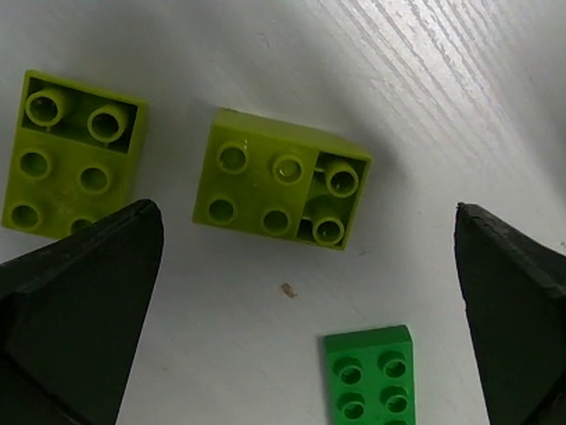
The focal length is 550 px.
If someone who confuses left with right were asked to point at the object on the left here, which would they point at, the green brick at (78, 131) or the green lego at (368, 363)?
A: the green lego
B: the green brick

A

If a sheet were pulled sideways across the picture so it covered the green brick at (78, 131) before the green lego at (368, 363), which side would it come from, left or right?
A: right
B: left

B

